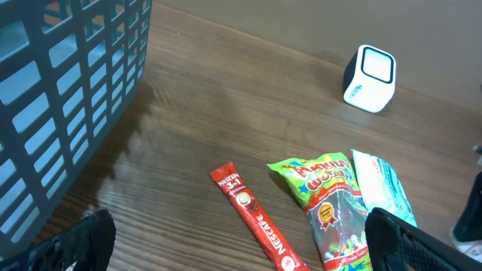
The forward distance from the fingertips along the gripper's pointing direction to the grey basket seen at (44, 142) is 76 millimeters.
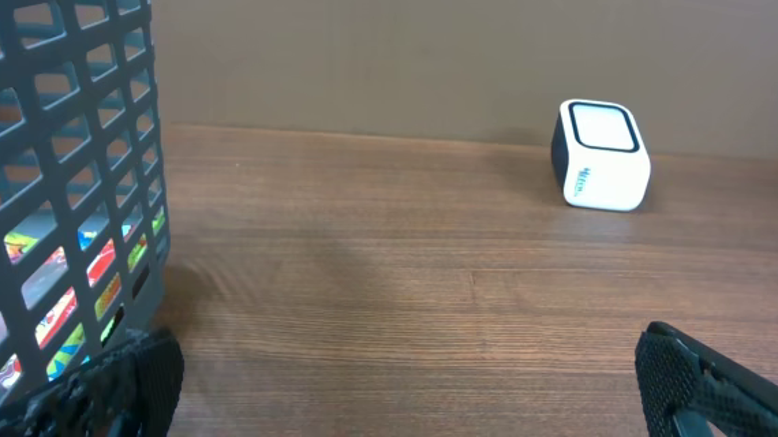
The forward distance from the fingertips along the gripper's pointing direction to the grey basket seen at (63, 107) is 114 millimeters.
